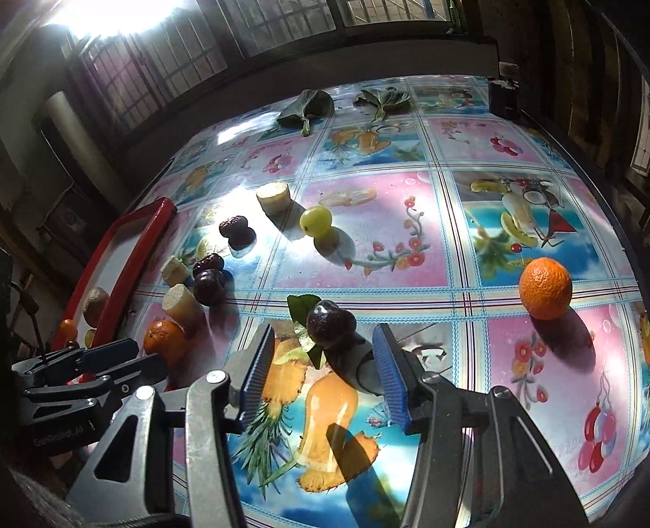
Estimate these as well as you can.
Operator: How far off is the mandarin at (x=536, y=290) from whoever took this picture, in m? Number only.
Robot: 0.094
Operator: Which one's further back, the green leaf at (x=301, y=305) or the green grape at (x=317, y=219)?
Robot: green grape
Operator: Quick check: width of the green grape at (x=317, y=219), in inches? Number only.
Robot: 1.0
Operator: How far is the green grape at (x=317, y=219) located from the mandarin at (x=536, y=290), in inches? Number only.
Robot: 6.2
